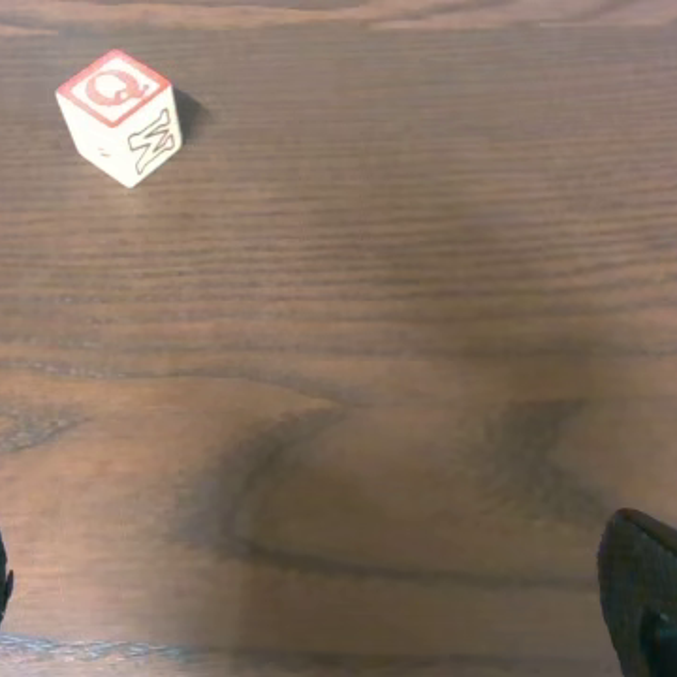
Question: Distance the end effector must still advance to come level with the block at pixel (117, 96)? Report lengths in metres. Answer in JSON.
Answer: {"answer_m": 0.155}

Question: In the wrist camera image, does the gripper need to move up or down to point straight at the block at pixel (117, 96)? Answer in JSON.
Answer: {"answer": "up"}

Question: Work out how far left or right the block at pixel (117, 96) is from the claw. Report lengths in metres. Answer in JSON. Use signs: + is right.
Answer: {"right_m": -0.062}

